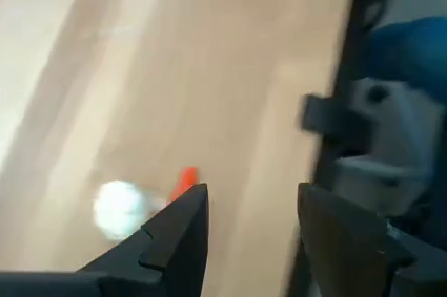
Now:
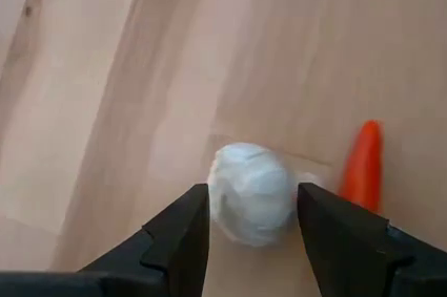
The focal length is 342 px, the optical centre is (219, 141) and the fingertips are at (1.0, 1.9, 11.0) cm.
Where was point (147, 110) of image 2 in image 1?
[45, 151]
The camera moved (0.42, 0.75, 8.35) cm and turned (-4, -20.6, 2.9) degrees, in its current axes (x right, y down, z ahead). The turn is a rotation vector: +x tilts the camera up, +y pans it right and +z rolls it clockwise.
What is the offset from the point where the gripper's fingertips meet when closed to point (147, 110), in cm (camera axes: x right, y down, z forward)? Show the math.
In image 1: (45, 151)
Lens distortion: small
Without the rotation = (45, 151) rotated by (4, 20.6, -2.9) degrees = (181, 132)
Shift in x = 181 - 147 = 34 px
Pixels from centre = 181 - 219 = -38 px
Depth = (focal length · move right - pixels from centre · move ahead) / shift = (342 · 0.42 - (-38) · 8.35) / 34 = (143.64 - (-317.3)) / 34 = 460.94 / 34 = 13.6 cm
Right of the camera = (x - centre x) · depth / focal length = (147 - 219) · 13.6 / 342 = -2.9 cm
Down from the camera = (y - centre y) · depth / focal length = (110 - 141) · 13.6 / 342 = -1.2 cm
Offset = (right, down, depth) - fingertips = (-2.9, -1.2, 13.6) - (1.0, 1.9, 11.0) = (-3.9, -3.1, 2.6) cm
Between the fingers? no
